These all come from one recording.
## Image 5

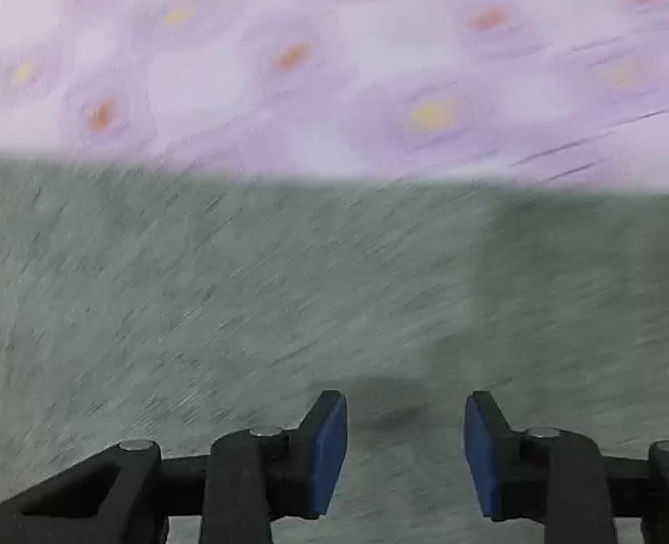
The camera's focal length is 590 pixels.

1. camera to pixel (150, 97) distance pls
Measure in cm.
Pixel (150, 97) lies at roughly 21.5 cm from the camera.
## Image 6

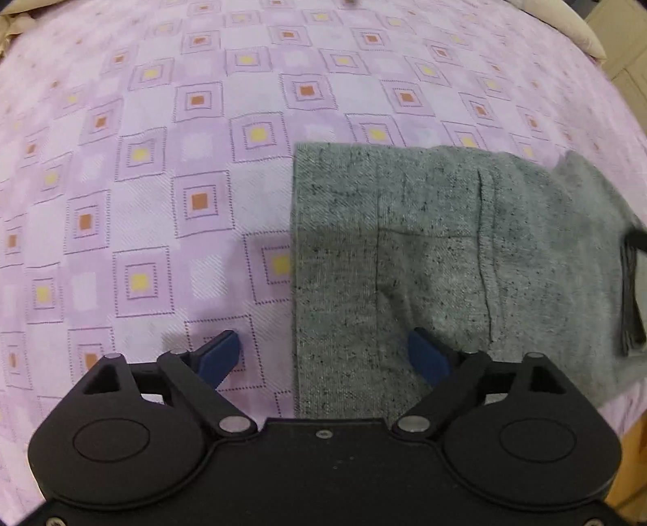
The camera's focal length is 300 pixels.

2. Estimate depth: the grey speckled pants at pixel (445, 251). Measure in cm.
In camera coordinates, the grey speckled pants at pixel (445, 251) have a depth of 14.8 cm.
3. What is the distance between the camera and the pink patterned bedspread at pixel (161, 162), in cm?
From the viewpoint of this photo, the pink patterned bedspread at pixel (161, 162) is 14.9 cm away.
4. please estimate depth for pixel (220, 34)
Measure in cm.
The distance between the lens and pixel (220, 34) is 18.7 cm.
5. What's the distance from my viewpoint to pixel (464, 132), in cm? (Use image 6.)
The distance between the camera and pixel (464, 132) comes out to 19.2 cm.
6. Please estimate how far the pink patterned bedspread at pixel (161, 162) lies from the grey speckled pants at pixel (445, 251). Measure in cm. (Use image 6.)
A string stretched from the pink patterned bedspread at pixel (161, 162) to the grey speckled pants at pixel (445, 251) would measure 16.6 cm.
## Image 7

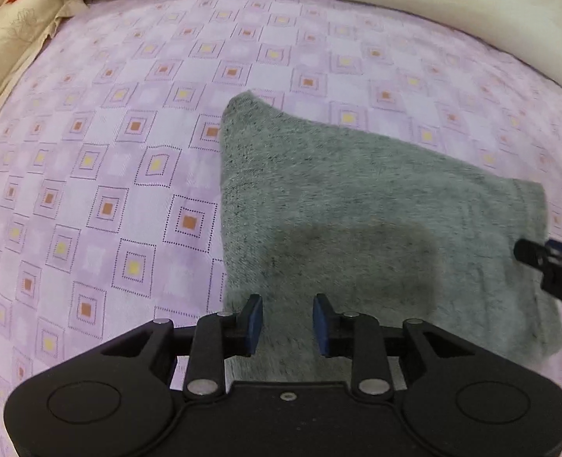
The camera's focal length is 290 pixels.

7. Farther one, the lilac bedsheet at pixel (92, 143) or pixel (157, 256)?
Comparing pixel (157, 256) and the lilac bedsheet at pixel (92, 143), the more distant object is the lilac bedsheet at pixel (92, 143).
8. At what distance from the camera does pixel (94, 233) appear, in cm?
The z-distance from the camera to pixel (94, 233) is 19.9 cm.
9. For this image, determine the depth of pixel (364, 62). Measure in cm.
Relative to the camera, pixel (364, 62) sits at a depth of 28.4 cm.
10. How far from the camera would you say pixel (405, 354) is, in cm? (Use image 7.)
In camera coordinates, pixel (405, 354) has a depth of 8.6 cm.
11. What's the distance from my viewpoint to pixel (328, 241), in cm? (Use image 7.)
The range from the camera to pixel (328, 241) is 16.8 cm.
